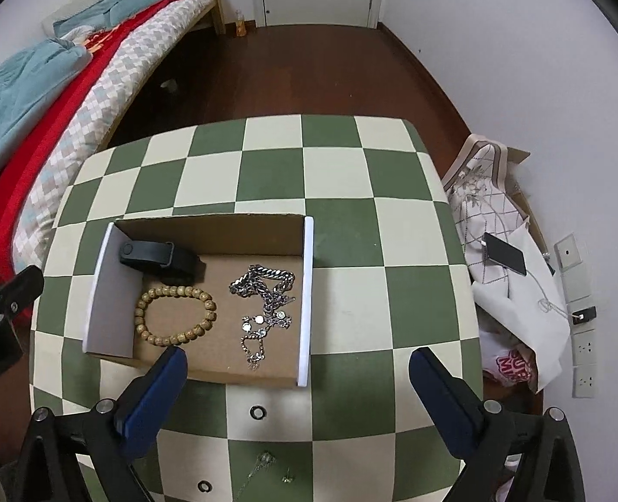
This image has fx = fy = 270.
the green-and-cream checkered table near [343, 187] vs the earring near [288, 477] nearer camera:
the earring
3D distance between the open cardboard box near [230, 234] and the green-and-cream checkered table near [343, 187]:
14 centimetres
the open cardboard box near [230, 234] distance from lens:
22 centimetres
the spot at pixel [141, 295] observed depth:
23 centimetres
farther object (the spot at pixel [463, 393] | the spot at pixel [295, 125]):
the spot at pixel [295, 125]
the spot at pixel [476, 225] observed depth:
56 centimetres
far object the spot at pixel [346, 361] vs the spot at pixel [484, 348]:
the spot at pixel [484, 348]
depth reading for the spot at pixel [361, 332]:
23 centimetres
